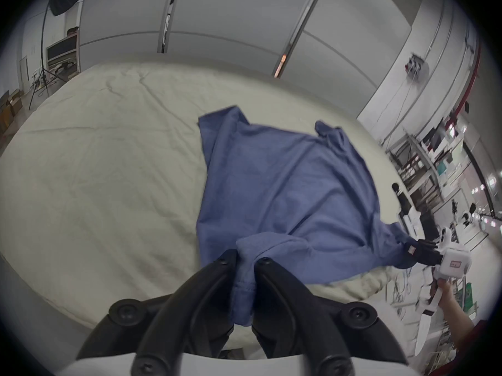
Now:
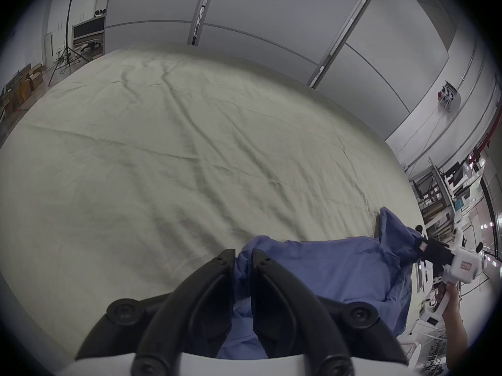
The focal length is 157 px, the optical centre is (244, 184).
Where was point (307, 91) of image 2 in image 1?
[267, 79]
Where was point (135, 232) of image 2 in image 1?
[129, 178]
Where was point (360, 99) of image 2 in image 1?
[325, 81]
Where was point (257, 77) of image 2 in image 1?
[219, 72]
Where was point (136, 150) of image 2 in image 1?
[126, 130]
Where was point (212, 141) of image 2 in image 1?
[182, 119]
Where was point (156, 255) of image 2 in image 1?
[143, 191]
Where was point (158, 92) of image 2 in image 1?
[138, 92]
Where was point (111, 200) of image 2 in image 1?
[110, 162]
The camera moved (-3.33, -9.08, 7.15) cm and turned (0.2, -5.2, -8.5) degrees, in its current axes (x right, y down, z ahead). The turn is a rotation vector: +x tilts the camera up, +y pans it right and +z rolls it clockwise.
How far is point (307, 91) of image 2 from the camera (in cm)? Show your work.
Same point in image 1: (267, 79)
Lens distortion: too large to triangulate
Depth ≈ 65.3 cm
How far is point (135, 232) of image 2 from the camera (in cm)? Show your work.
Same point in image 1: (129, 178)
Lens distortion: too large to triangulate
Depth ≈ 15.1 cm
